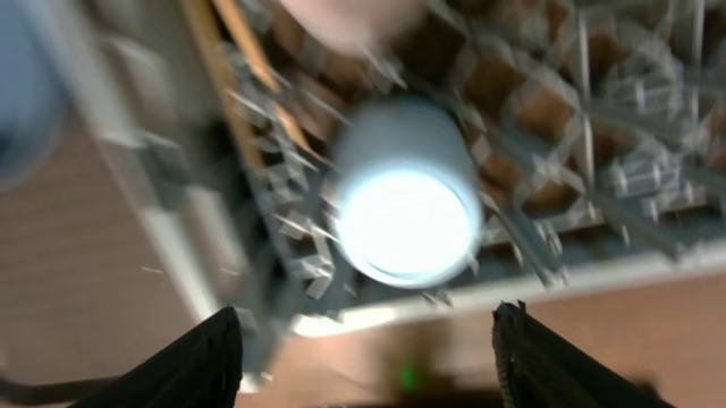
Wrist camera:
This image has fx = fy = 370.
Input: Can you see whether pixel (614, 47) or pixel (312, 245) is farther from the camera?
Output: Pixel (312, 245)
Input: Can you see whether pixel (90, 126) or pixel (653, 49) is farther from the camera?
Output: Pixel (90, 126)
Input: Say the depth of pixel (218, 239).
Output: Around 0.193 m
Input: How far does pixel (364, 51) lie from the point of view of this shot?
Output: Around 0.212 m
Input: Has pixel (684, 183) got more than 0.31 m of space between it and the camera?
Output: No
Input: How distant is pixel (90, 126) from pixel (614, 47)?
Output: Around 0.325 m
